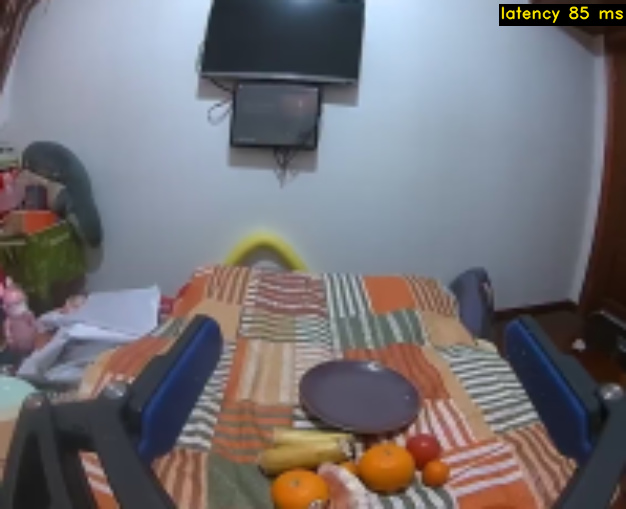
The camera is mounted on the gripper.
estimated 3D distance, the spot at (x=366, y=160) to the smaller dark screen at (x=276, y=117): 0.48 meters.
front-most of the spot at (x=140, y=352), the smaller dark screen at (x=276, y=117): The spot at (x=140, y=352).
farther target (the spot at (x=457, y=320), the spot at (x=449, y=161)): The spot at (x=449, y=161).
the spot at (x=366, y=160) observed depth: 1.56 meters.
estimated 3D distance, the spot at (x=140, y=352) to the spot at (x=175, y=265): 1.16 meters.
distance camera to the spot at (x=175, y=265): 1.63 meters.
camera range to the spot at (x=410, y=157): 1.57 meters.
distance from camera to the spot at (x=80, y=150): 1.41 meters.
